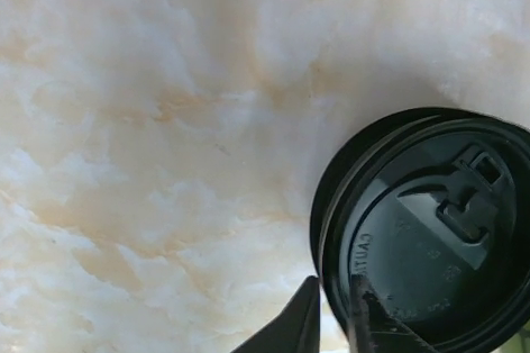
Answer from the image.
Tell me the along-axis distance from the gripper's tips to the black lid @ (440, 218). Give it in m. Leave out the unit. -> 0.029
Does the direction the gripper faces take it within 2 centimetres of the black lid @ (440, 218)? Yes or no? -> no
